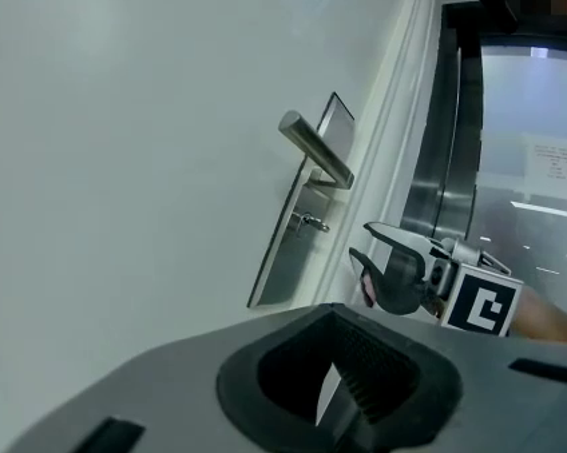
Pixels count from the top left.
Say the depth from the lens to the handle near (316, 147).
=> around 182 mm
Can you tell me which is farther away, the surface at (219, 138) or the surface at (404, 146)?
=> the surface at (404, 146)
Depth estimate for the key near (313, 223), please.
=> around 288 mm
